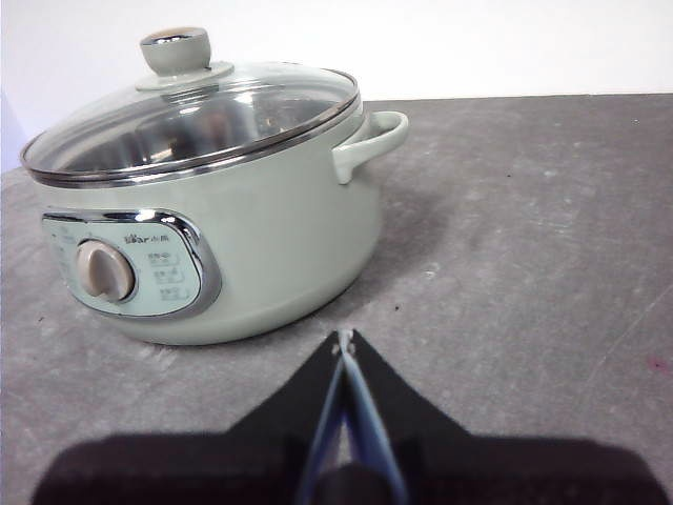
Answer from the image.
For this image, determine the depth of pixel (x=555, y=74). Give it in centimetres. -> 69.0 centimetres
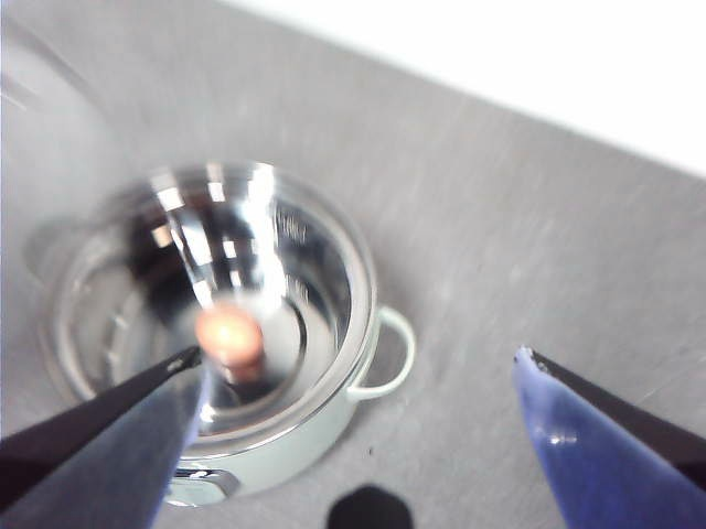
For this image, determine the depth of pixel (x=8, y=490). Give it in centimetres. -> 6.6 centimetres
